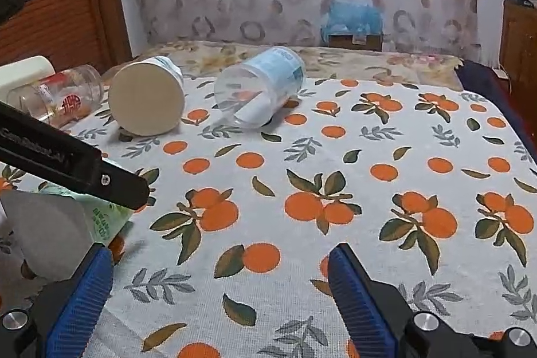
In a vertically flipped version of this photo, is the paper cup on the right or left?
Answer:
left
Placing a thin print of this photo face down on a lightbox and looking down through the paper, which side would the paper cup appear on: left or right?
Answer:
right
